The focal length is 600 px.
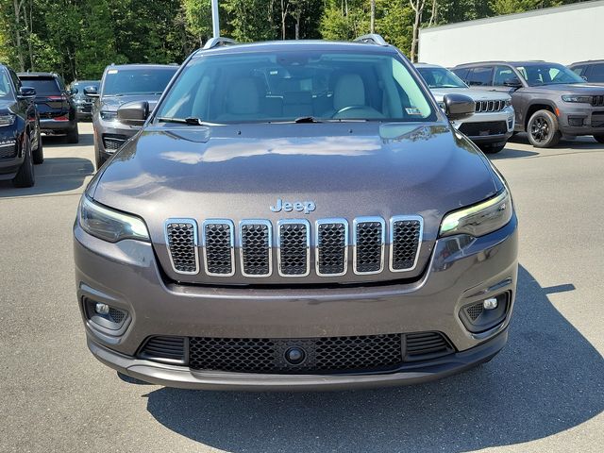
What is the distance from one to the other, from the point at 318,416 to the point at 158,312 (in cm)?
93

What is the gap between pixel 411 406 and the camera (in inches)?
111

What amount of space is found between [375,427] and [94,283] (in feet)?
4.50

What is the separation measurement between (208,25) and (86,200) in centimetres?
4954

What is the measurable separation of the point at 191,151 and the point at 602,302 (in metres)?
3.00

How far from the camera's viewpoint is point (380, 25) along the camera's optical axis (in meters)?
51.8

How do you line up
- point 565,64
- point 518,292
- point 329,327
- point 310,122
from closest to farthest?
1. point 329,327
2. point 310,122
3. point 518,292
4. point 565,64

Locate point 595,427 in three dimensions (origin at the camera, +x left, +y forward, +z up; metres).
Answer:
(-1.29, 2.63, -0.89)

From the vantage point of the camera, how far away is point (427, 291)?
233 cm

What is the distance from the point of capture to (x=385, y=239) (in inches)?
91.0

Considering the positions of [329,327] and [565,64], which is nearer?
[329,327]

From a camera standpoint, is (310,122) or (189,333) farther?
(310,122)

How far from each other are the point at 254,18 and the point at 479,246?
51.8 m

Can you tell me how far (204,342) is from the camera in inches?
93.7

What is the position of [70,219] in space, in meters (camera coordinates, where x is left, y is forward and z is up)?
(2.65, 6.84, 0.08)

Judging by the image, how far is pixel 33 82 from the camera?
14.8 m

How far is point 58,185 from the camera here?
29.9 ft

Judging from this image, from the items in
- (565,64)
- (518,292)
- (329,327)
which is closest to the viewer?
(329,327)

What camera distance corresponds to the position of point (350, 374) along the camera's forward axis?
2.35m

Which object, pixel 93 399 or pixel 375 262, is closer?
pixel 375 262

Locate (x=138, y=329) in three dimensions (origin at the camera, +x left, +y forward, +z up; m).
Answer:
(0.65, 2.39, -0.41)

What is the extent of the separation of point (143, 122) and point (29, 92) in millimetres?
6341

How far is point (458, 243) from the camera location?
2.40 metres
